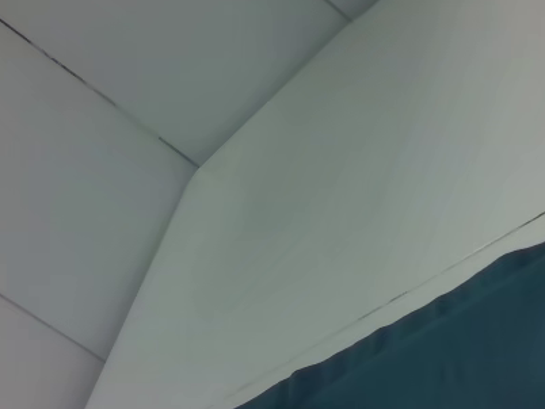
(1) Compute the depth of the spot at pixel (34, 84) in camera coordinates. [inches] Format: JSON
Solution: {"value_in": 48.3}
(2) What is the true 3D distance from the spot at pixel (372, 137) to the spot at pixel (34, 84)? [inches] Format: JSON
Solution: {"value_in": 25.6}
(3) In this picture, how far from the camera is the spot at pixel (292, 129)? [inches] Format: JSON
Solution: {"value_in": 40.7}
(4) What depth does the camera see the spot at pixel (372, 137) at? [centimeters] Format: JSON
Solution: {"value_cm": 77.5}
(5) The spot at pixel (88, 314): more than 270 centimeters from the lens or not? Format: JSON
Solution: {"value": false}
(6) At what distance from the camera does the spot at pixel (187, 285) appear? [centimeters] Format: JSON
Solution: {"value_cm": 99.6}
